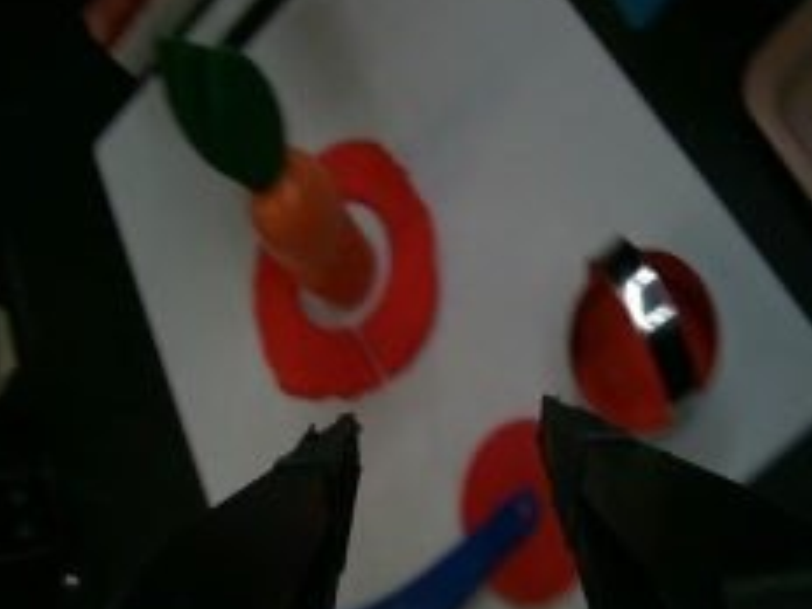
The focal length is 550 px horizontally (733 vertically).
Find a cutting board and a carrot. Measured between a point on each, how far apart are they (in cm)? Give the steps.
Cutting board: pixel (638, 169), depth ≈ 25.9 cm
Carrot: pixel (306, 218), depth ≈ 24.0 cm
Gap in the image plane ≈ 15.5 cm
Depth gap = 25.9 − 24.0 = 1.9 cm
Straight-line distance = √(gap in the image plane² + depth gap²) = √(15.5² + 1.9²) = 15.6 cm
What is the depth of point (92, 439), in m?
0.36
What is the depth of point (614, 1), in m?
0.28
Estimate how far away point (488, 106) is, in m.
0.29
